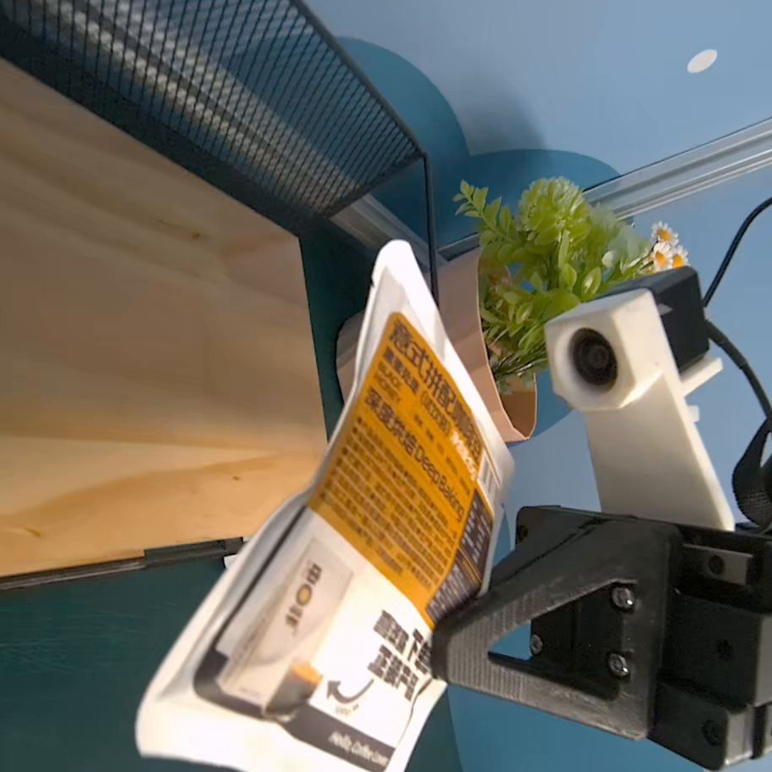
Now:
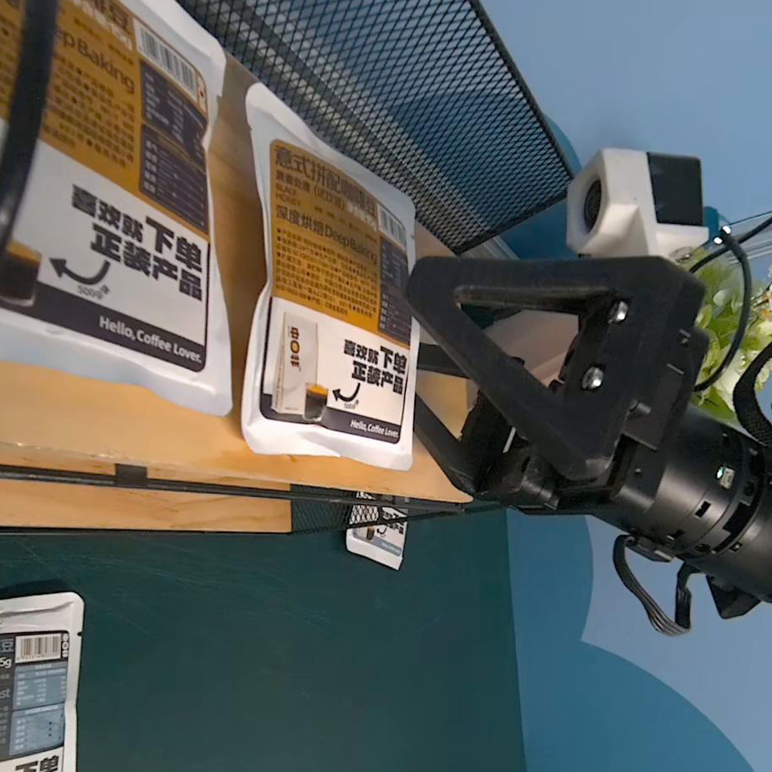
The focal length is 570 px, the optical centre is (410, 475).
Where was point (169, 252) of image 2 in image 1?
out of view
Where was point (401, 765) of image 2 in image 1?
out of view
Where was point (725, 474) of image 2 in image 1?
moved
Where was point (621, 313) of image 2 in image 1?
moved
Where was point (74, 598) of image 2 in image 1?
out of view
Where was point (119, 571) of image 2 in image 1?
out of view
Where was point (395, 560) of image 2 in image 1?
hidden
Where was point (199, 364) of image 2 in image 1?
out of view
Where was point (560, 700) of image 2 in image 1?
hidden
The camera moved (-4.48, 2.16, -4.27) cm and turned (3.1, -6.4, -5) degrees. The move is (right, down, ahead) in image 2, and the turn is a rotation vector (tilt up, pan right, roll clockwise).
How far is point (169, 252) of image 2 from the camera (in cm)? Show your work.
In image 1: out of view, so can't triangulate
Depth by eye: about 16.9 cm
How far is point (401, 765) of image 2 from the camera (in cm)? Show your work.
In image 1: out of view, so can't triangulate
Depth by eye: about 53.9 cm
